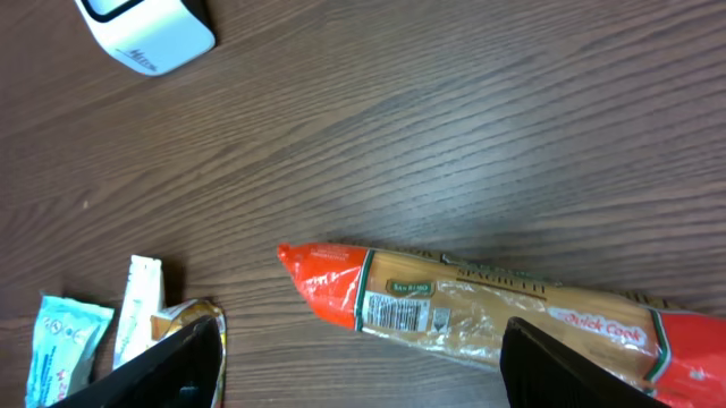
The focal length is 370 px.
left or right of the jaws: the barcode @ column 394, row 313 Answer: right
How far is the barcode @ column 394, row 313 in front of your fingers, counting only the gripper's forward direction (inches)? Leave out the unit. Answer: 4.7
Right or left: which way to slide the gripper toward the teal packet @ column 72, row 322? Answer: left
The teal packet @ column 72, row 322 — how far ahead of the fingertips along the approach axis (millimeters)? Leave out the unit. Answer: 204
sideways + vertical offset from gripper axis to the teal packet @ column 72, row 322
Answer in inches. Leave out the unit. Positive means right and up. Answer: -11.2, -7.3
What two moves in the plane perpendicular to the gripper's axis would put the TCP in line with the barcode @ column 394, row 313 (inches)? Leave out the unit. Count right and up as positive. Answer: 0.9, -3.8
